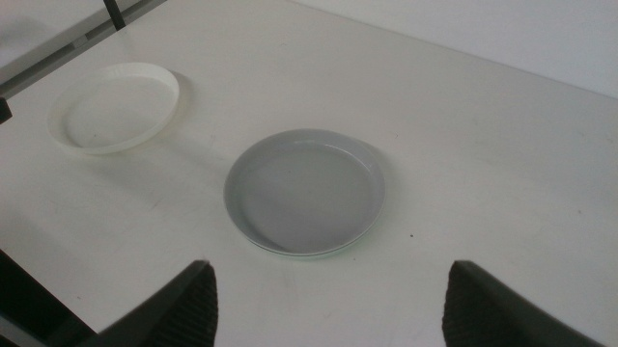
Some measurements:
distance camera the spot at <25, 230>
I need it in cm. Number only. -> 52.2
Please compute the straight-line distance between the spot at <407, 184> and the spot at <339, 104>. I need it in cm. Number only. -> 15.6
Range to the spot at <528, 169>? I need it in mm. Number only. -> 517
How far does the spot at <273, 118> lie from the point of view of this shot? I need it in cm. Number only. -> 59.9
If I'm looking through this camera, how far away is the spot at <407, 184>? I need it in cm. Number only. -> 51.6
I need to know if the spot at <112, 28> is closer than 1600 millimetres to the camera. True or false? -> True.
